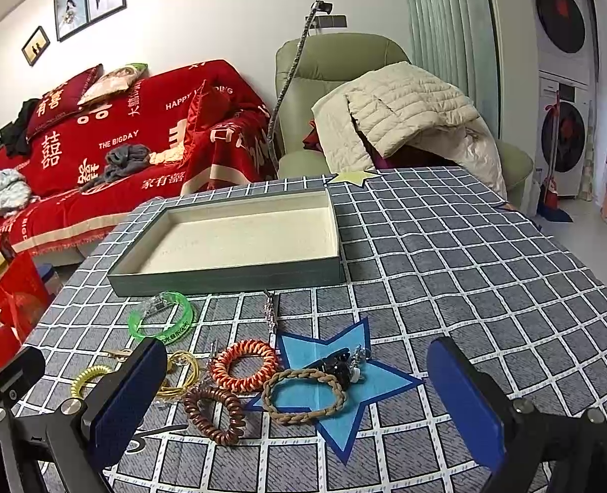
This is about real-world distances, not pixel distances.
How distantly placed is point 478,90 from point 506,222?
3.619 feet

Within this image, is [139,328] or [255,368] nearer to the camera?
[255,368]

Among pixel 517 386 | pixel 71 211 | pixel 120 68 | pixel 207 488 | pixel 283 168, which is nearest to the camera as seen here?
pixel 207 488

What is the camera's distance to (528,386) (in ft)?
0.595

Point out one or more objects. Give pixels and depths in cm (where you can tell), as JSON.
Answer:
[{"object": "table", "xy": [479, 271], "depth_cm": 31.5}, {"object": "braided band", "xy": [305, 395]}, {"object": "empty tray", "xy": [234, 279], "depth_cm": 32.6}]

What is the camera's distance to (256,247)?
413 mm

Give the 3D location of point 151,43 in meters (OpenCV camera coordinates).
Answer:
(-1.012, -1.379, 1.558)

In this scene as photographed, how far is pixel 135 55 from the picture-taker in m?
1.585

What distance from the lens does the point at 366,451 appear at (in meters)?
0.169

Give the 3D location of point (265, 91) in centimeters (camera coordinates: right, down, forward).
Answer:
(-22.8, -96.7, 174.1)

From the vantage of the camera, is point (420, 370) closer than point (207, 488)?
No

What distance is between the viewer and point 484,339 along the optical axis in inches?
9.10

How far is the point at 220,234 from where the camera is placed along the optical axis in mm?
462

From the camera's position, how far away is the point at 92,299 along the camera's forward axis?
35.0 centimetres

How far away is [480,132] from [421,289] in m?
0.849

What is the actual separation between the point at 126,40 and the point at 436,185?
2.202 metres

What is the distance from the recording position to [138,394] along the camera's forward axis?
78mm

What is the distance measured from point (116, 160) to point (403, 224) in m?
1.496
